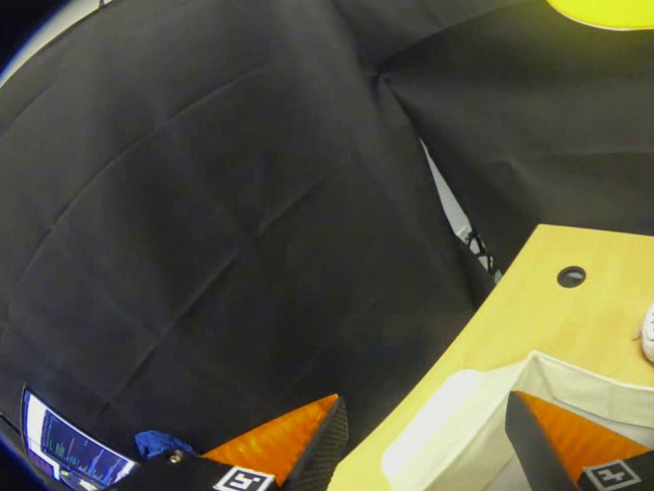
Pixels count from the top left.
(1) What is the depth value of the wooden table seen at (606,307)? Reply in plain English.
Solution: In this image, the depth of the wooden table seen at (606,307) is roughly 15.4 inches.
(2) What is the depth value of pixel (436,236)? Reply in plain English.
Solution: In this image, the depth of pixel (436,236) is roughly 38.6 inches.
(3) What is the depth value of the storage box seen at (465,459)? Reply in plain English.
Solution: In this image, the depth of the storage box seen at (465,459) is roughly 9.2 inches.
